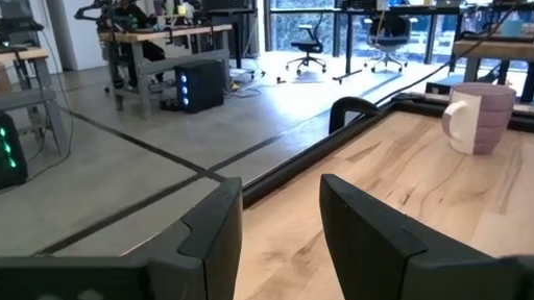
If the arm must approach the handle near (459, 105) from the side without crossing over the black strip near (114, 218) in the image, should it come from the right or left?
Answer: right
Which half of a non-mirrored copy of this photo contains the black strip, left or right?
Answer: left
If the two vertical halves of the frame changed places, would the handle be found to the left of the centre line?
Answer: yes
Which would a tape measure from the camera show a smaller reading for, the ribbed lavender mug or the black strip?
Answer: the ribbed lavender mug
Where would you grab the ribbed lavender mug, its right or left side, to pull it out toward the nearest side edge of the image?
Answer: right
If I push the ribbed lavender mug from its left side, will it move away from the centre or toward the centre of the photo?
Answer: away from the centre
